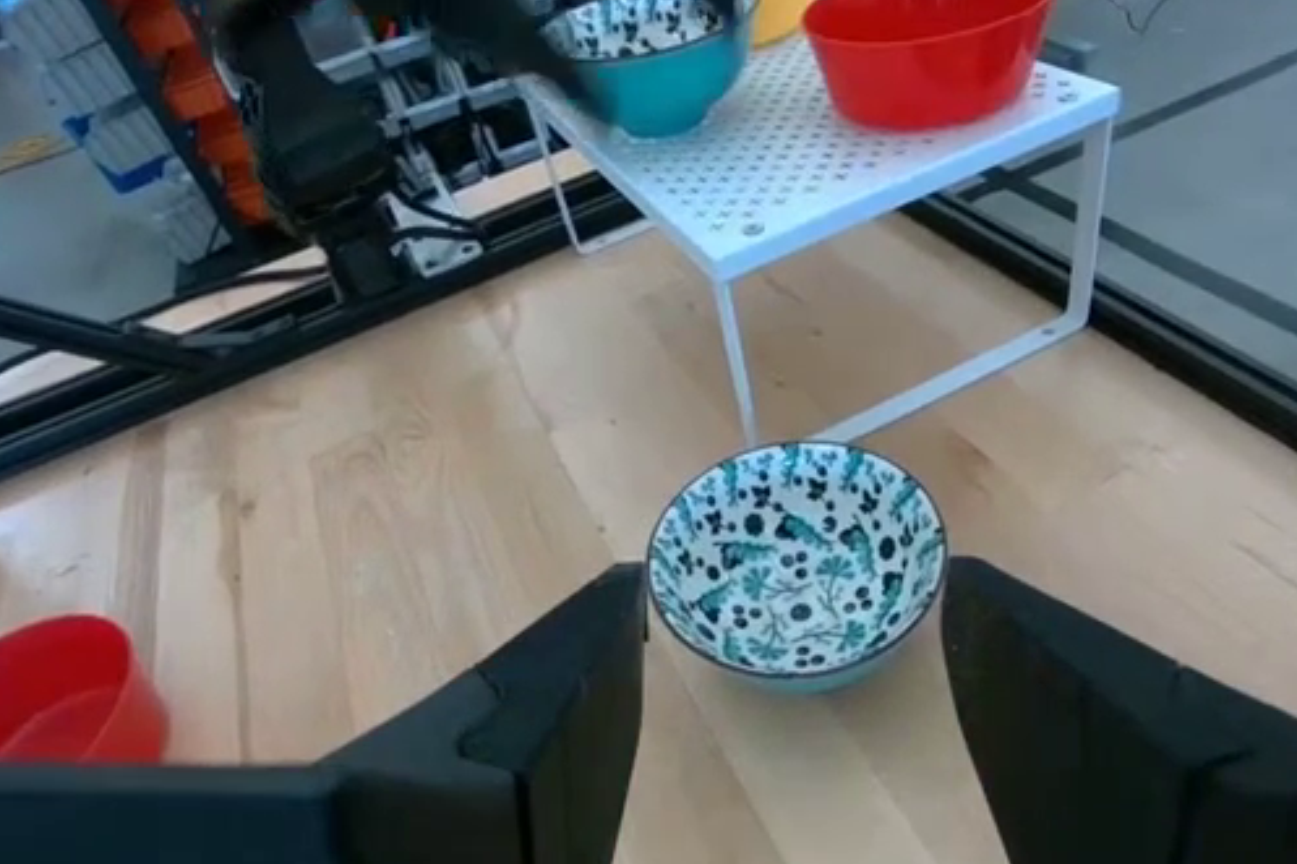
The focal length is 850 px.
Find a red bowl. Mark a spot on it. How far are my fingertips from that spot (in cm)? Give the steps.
Where the fingertips would meet: at (788, 593), depth ≈ 10.9 cm
Red bowl: at (943, 63), depth ≈ 36.8 cm
Forward = object depth - fingertip depth = 36.8 - 10.9 = 25.9 cm
Right of the fingertips ≈ 9.3 cm
Down from the fingertips ≈ -18.8 cm
Total distance = √(forward² + right² + down²) = √(25.9² + 9.3² + (-18.8)²) = 33.3 cm
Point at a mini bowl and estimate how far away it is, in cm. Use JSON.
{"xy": [797, 539], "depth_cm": 37.9}
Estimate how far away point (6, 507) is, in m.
0.56
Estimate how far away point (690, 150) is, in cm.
43.4
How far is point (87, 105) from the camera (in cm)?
240.3
